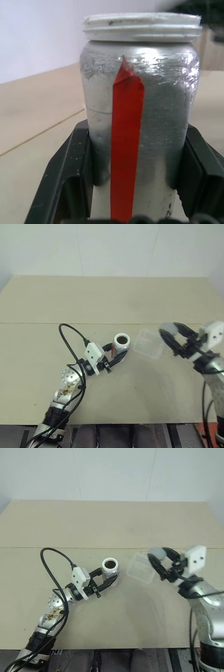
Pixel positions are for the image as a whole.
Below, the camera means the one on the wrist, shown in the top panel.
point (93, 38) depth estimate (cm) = 6.2
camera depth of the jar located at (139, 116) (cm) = 5.8
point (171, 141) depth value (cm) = 6.5
